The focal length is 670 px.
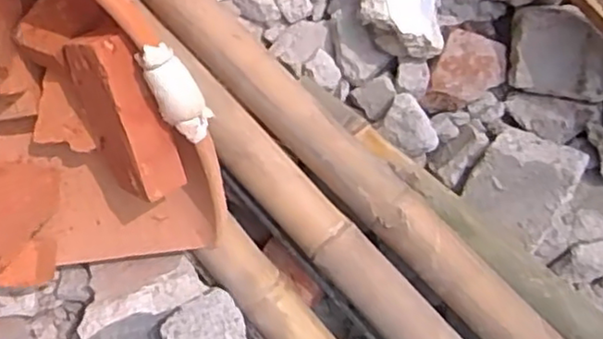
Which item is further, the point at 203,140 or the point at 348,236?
the point at 348,236

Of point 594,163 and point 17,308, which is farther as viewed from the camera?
point 594,163

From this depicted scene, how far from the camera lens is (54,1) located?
63.1 cm

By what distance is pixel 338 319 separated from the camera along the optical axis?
2.667ft

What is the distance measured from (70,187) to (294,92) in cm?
26.4

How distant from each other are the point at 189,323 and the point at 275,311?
0.288 feet

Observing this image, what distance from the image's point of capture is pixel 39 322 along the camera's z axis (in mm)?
712

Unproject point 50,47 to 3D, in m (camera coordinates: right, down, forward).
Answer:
(-0.240, -0.116, 0.605)

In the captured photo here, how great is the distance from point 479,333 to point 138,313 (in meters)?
0.349

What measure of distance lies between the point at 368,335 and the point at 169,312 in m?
0.233

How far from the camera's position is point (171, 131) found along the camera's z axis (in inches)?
23.69

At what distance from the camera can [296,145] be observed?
2.387 feet

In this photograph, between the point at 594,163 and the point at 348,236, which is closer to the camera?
the point at 348,236

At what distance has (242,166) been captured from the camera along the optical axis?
2.373ft

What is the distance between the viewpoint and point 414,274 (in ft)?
2.384

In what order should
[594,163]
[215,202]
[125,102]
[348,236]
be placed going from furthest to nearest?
[594,163]
[348,236]
[215,202]
[125,102]

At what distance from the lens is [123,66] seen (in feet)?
1.826

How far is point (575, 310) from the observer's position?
728 mm

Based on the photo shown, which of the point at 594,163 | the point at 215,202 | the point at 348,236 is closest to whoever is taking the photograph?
the point at 215,202

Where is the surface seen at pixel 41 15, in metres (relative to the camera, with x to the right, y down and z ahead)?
(-0.261, -0.154, 0.632)

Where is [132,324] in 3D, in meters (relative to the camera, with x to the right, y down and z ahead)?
(-0.171, 0.155, 0.662)

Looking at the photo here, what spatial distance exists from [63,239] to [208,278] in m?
0.162

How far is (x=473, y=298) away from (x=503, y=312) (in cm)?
3.1
